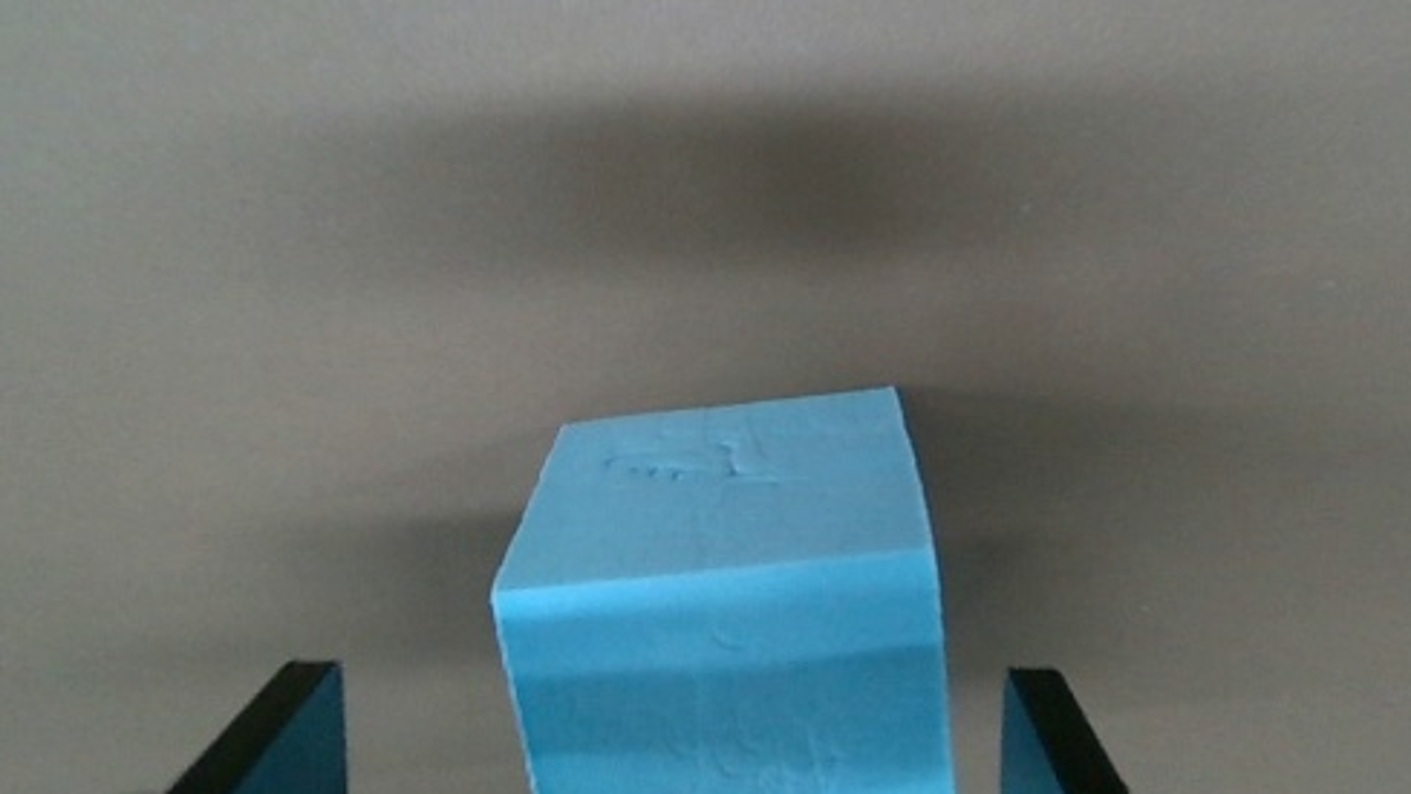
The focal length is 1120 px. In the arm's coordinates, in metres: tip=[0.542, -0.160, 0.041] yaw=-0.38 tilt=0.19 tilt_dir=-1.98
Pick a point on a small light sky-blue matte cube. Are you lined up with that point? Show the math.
Small light sky-blue matte cube: at (731, 659)
Where the gripper would land: (677, 689)
Error right in the picture ≈ 0.008 m
Error up in the picture ≈ 0.019 m
Picture right, in the arm's axes = (cos(yaw), sin(yaw)) = (cos(-0.38), sin(-0.38)) = (0.929, -0.371)
Picture up, in the arm's axes = (-sin(yaw), cos(yaw)) = (0.371, 0.929)
Move = error right × picture right + error up × picture up = 0.008 × (0.929, -0.371) + 0.019 × (0.371, 0.929) = (0.014, 0.015) m
New position = tip + move = (0.542, -0.160) + (0.014, 0.015) = (0.556, -0.145) m
Distance to move = √(0.014² + 0.015²) = 0.021 m
Lined up (within 0.02 m)? 0.021 ≥ 0.02, so no
